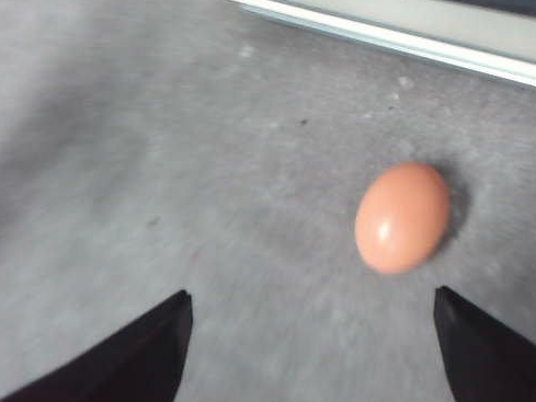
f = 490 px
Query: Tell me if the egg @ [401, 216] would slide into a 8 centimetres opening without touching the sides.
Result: yep
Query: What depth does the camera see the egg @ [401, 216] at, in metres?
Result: 0.240
